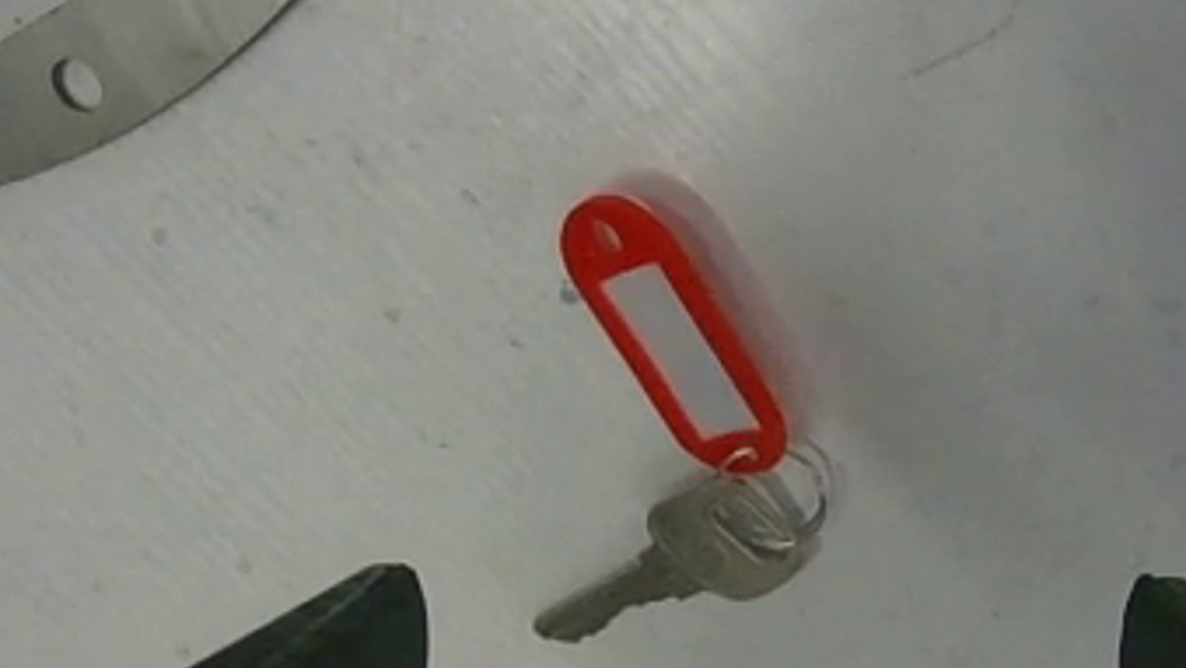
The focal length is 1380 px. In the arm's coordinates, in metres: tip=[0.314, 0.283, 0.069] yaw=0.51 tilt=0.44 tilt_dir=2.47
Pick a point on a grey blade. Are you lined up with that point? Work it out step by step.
Grey blade: at (645, 582)
Spot straight below the gripper: (850, 372)
Gap right in the image: about -0.033 m
Gap up in the image: about -0.041 m
Image right, in the arm's axes = (cos(yaw), sin(yaw)) = (cos(0.51), sin(0.51)) = (0.873, 0.488)
Image up, in the arm's axes = (-sin(yaw), cos(yaw)) = (-0.488, 0.873)
Move = gap right * image right + gap up * image up = -0.033 * (0.873, 0.488) + (-0.041) * (-0.488, 0.873) = (-0.009, -0.052) m
Goal = tip + move = (0.314, 0.283) + (-0.009, -0.052) = (0.305, 0.231) m
Distance to move = sqrt((-0.009)^2 + (-0.052)^2) = 0.053 m
Lined up (within 0.02 m)? 0.053 >= 0.02, so no
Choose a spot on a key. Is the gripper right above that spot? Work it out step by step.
Key: at (729, 536)
Spot straight below the gripper: (850, 372)
Gap right in the image: about -0.019 m
Gap up in the image: about -0.030 m
Image right, in the arm's axes = (cos(yaw), sin(yaw)) = (cos(0.51), sin(0.51)) = (0.873, 0.488)
Image up, in the arm's axes = (-sin(yaw), cos(yaw)) = (-0.488, 0.873)
Move = gap right * image right + gap up * image up = -0.019 * (0.873, 0.488) + (-0.030) * (-0.488, 0.873) = (-0.002, -0.035) m
Goal = tip + move = (0.314, 0.283) + (-0.002, -0.035) = (0.312, 0.248) m
Distance to move = sqrt((-0.002)^2 + (-0.035)^2) = 0.035 m
Lined up (within 0.02 m)? 0.035 >= 0.02, so no
